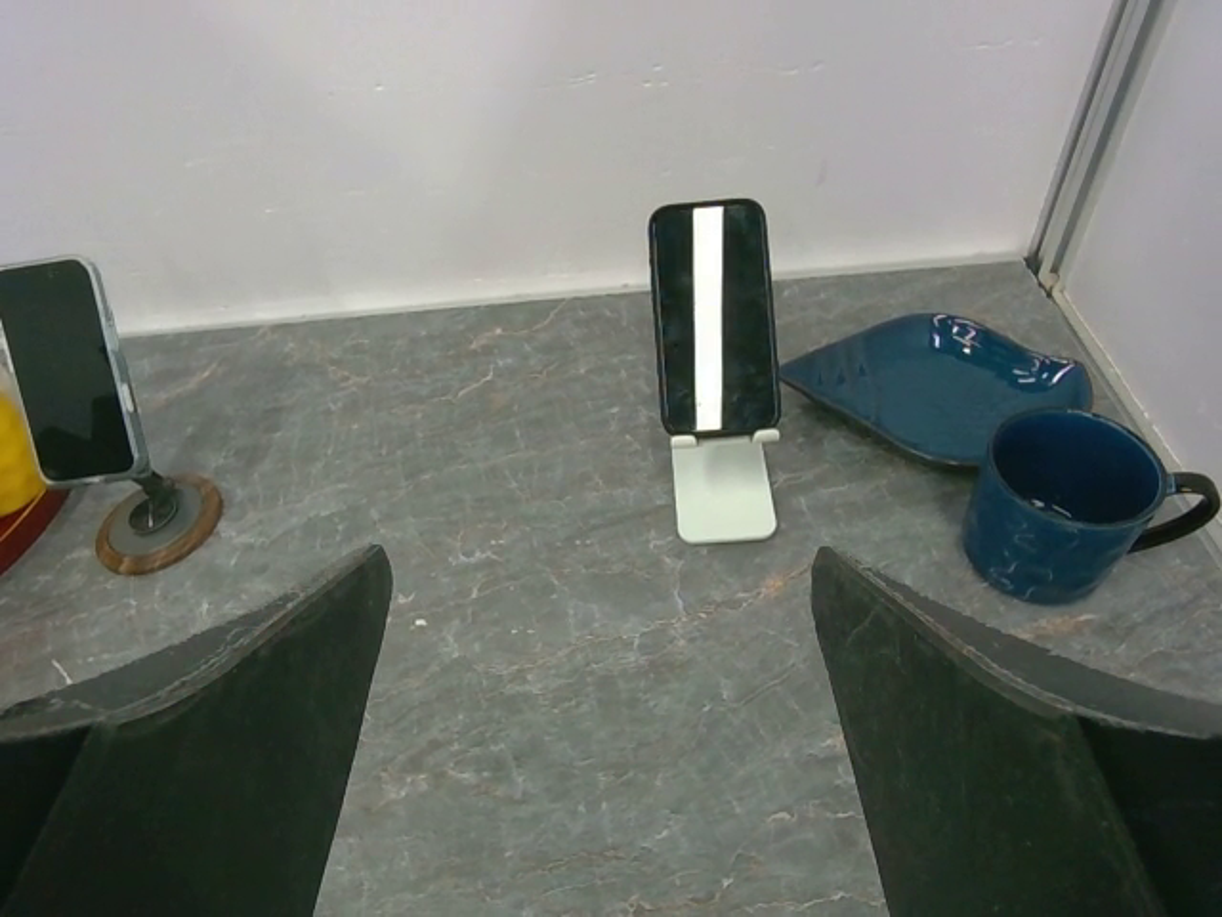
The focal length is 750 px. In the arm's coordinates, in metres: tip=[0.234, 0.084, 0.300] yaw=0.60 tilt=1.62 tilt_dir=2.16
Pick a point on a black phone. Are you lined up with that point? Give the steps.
Black phone: pixel (715, 329)
Where the gripper would land if lowered straight down: (681, 913)
Error right in the picture ≈ 0.050 m
Error up in the picture ≈ 0.295 m
Picture right, in the arm's axes = (cos(yaw), sin(yaw)) = (cos(0.60), sin(0.60)) = (0.825, 0.565)
Picture up, in the arm's axes = (-sin(yaw), cos(yaw)) = (-0.565, 0.825)
Move = error right × picture right + error up × picture up = 0.050 × (0.825, 0.565) + 0.295 × (-0.565, 0.825) = (-0.125, 0.272) m
New position = tip + move = (0.234, 0.084) + (-0.125, 0.272) = (0.109, 0.356) m
Length of the move = √((-0.125)² + 0.272²) = 0.299 m
Lined up (within 0.02 m)? 0.299 ≥ 0.02, so no
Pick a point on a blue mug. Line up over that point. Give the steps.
Blue mug: pixel (1072, 488)
Where the gripper would land if lowered straight down: (681, 913)
Error right in the picture ≈ 0.259 m
Error up in the picture ≈ 0.212 m
Picture right, in the arm's axes = (cos(yaw), sin(yaw)) = (cos(0.60), sin(0.60)) = (0.825, 0.565)
Picture up, in the arm's axes = (-sin(yaw), cos(yaw)) = (-0.565, 0.825)
Move = error right × picture right + error up × picture up = 0.259 × (0.825, 0.565) + 0.212 × (-0.565, 0.825) = (0.094, 0.321) m
New position = tip + move = (0.234, 0.084) + (0.094, 0.321) = (0.328, 0.405) m
Length of the move = √(0.094² + 0.321²) = 0.334 m
Lined up already (within 0.02 m)? 0.334 ≥ 0.02, so no
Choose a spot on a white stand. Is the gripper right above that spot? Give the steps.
White stand: pixel (722, 488)
Where the gripper would land if lowered straight down: (681, 913)
Error right in the picture ≈ 0.049 m
Error up in the picture ≈ 0.260 m
Picture right, in the arm's axes = (cos(yaw), sin(yaw)) = (cos(0.60), sin(0.60)) = (0.825, 0.565)
Picture up, in the arm's axes = (-sin(yaw), cos(yaw)) = (-0.565, 0.825)
Move = error right × picture right + error up × picture up = 0.049 × (0.825, 0.565) + 0.260 × (-0.565, 0.825) = (-0.106, 0.242) m
New position = tip + move = (0.234, 0.084) + (-0.106, 0.242) = (0.128, 0.326) m
Length of the move = √((-0.106)² + 0.242²) = 0.264 m
Lined up (within 0.02 m)? 0.264 ≥ 0.02, so no
